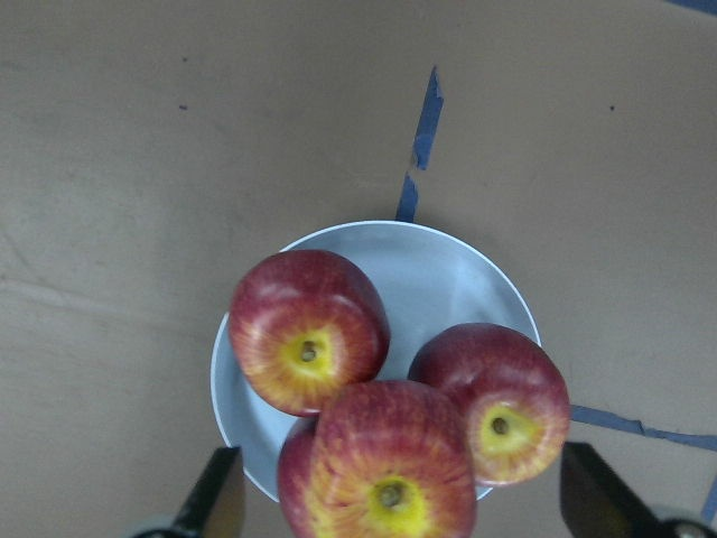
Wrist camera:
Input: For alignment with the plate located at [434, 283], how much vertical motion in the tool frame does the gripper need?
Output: Up 3.7 cm
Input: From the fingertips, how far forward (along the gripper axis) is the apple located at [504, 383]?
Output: 7.4 cm
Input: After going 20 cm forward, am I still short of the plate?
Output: Nope
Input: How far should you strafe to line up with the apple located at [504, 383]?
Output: Right 5.2 cm
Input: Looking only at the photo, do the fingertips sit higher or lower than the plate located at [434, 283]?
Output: Lower
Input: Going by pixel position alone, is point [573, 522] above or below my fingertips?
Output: Below
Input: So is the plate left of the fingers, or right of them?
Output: Right
